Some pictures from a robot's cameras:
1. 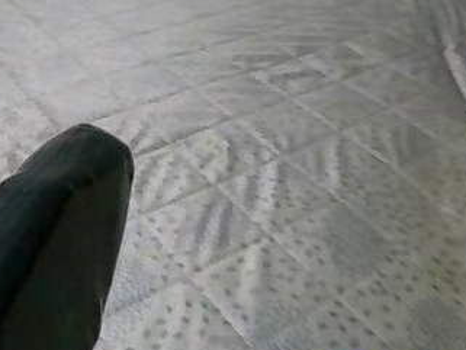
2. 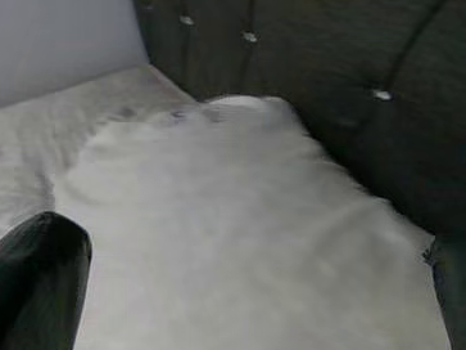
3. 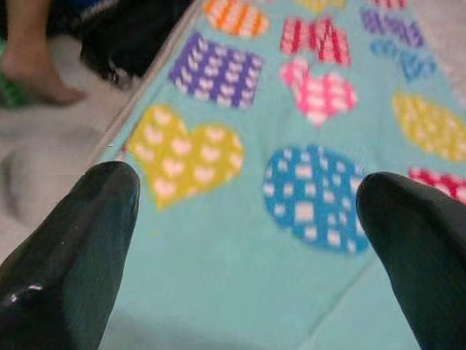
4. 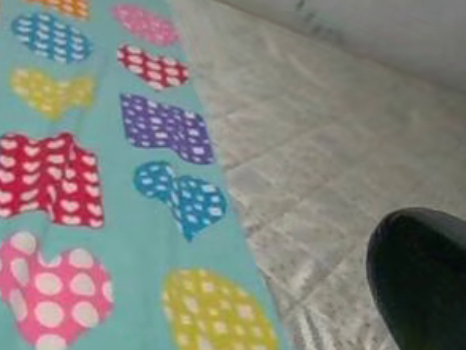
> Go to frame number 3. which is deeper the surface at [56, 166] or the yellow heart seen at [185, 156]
The surface at [56, 166] is deeper.
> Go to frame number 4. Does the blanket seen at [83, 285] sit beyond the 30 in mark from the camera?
No
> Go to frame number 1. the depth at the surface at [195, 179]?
About 27.5 in.
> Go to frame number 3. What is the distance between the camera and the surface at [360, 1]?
It's about 32.3 in away.
